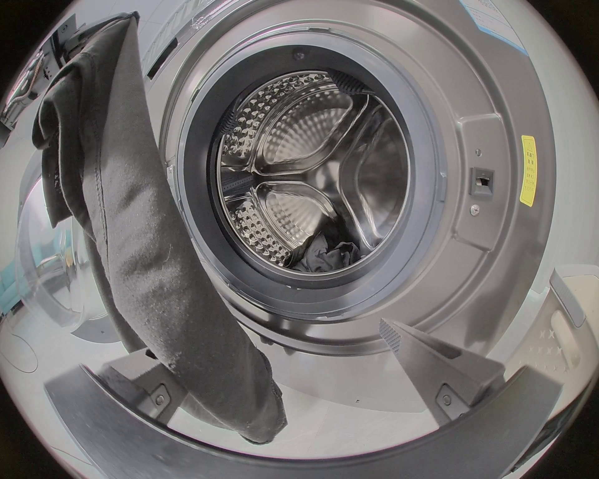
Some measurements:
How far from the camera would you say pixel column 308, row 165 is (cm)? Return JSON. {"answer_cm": 40.4}
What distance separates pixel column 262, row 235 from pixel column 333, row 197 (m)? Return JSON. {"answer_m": 0.233}
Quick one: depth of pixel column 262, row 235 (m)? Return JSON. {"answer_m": 0.483}
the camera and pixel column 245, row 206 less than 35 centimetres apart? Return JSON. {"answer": false}
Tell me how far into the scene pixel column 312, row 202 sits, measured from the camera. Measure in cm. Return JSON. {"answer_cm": 45.8}
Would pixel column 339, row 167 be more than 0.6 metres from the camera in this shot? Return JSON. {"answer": false}
